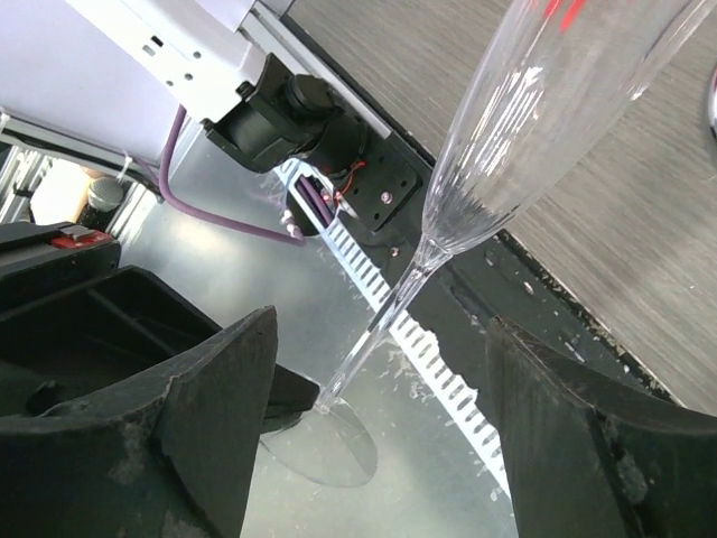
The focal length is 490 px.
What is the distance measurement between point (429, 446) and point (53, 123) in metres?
0.61

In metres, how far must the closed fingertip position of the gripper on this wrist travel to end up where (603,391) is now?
0.08

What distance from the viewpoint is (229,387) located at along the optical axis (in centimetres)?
10.9

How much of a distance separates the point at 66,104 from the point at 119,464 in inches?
27.54

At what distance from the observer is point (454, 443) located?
383 millimetres

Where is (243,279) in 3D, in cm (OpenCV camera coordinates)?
(-13.5, 1.3, 58.5)

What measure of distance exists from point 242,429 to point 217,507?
0.02 metres

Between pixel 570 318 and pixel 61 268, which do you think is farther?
pixel 570 318

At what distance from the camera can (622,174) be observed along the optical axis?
0.34 metres

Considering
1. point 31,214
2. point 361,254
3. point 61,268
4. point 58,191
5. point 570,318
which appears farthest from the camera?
point 31,214

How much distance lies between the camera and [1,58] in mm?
569

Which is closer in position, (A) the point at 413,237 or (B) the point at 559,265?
(B) the point at 559,265

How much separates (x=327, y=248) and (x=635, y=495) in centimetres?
45.6

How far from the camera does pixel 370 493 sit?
1.389ft

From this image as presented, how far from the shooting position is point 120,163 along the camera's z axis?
70.2cm

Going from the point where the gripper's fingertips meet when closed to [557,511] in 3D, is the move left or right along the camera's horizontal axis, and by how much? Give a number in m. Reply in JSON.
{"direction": "right", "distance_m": 0.030}

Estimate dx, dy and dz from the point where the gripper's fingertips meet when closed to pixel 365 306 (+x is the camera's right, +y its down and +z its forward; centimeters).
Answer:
(0.2, 1.8, 31.3)

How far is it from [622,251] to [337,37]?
0.40 metres

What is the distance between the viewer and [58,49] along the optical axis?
592 mm

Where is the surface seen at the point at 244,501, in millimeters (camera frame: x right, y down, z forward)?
(-28, 58, 122)

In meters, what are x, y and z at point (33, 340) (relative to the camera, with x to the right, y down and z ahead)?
(-0.087, 0.019, 0.135)

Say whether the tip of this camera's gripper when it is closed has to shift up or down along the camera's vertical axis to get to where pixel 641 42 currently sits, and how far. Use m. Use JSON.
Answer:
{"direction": "up", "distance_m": 0.081}

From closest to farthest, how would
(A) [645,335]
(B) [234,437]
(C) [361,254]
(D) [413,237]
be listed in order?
(B) [234,437] < (A) [645,335] < (D) [413,237] < (C) [361,254]

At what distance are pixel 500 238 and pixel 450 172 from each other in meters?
0.26

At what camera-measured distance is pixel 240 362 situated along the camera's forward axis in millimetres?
117

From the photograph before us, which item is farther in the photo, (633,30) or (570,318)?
(570,318)

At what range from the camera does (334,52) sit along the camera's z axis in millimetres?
555
